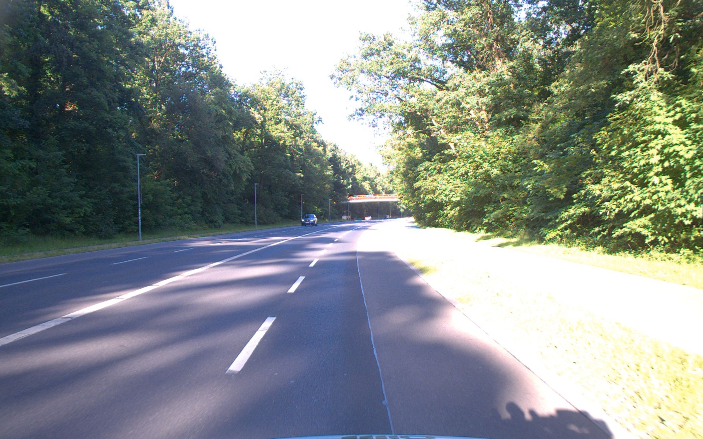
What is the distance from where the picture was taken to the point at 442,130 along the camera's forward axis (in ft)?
142

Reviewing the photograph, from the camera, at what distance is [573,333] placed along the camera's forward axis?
7616 mm

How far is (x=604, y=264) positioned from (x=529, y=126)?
20936 mm

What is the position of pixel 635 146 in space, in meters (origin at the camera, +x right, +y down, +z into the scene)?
(7.80, -1.85, 16.58)

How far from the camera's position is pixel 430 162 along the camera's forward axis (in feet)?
166

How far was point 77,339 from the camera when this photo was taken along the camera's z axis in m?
7.32

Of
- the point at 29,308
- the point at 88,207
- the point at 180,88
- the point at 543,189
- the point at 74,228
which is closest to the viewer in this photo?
the point at 29,308

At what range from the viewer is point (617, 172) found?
1801cm

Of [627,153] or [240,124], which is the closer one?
[627,153]

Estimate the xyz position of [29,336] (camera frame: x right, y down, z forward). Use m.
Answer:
(-4.10, 1.44, 7.39)

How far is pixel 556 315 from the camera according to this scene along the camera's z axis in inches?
334

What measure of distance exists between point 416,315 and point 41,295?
23.4 feet

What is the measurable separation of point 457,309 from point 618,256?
9575 mm

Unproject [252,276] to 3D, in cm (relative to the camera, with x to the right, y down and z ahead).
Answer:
(-265, 146, 1487)

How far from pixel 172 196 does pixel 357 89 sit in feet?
54.3

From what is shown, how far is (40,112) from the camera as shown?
3441 centimetres

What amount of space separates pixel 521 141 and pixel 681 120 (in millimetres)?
15507

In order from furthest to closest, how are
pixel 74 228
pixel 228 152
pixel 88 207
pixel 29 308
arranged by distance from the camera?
pixel 228 152, pixel 88 207, pixel 74 228, pixel 29 308

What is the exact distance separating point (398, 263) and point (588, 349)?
42.7 feet

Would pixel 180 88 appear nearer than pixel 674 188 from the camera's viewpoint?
No

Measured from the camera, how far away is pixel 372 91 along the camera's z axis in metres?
42.2

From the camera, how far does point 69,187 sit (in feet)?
106

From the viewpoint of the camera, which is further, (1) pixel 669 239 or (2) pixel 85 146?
(2) pixel 85 146
